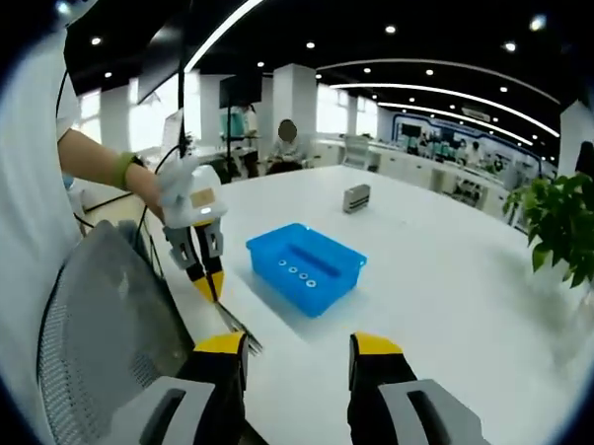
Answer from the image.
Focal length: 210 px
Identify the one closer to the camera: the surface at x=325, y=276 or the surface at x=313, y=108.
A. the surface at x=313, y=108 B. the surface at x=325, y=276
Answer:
B
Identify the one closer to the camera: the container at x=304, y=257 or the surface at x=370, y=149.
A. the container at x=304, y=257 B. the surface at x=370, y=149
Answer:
A
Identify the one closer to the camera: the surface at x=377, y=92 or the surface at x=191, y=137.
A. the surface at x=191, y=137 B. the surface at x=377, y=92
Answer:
A
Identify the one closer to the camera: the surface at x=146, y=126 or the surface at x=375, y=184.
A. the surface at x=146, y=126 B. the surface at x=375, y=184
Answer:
B
